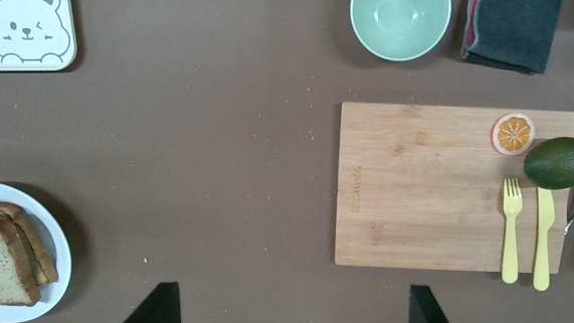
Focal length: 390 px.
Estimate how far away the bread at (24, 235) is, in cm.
57.2
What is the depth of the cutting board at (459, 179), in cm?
56.7
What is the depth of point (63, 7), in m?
0.520
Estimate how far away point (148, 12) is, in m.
0.521
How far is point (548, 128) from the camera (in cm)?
52.0
